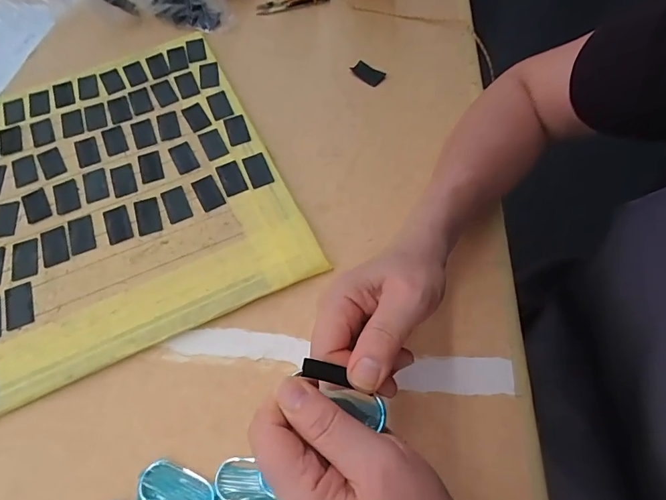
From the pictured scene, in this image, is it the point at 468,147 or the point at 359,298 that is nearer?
the point at 359,298

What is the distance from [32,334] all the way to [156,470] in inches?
6.48

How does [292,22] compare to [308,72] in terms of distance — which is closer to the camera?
[308,72]

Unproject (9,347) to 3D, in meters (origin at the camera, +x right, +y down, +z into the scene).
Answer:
(-0.278, 0.084, 0.334)

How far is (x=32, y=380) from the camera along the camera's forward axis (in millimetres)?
322

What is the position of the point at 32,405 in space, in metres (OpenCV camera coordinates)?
(-0.244, 0.126, 0.316)

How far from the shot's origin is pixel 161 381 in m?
0.330

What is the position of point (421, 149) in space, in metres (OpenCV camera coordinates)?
(0.092, -0.106, 0.435)

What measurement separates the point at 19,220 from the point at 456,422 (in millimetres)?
447

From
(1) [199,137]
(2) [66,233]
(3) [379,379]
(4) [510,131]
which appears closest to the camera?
(3) [379,379]

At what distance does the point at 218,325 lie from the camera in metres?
0.350

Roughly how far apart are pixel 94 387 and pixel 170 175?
0.709 ft

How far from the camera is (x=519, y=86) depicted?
37.2 cm

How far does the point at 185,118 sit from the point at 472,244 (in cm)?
34.4

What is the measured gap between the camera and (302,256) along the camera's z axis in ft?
1.225

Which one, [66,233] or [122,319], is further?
[66,233]

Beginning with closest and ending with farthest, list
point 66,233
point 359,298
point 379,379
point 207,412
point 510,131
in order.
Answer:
1. point 379,379
2. point 359,298
3. point 207,412
4. point 510,131
5. point 66,233

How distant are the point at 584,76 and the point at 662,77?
5.4 centimetres

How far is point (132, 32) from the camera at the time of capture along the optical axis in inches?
21.93

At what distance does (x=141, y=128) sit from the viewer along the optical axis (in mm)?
457

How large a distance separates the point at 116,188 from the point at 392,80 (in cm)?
33.2

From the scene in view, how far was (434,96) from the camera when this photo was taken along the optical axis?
1.543 ft

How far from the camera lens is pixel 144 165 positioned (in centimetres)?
43.0
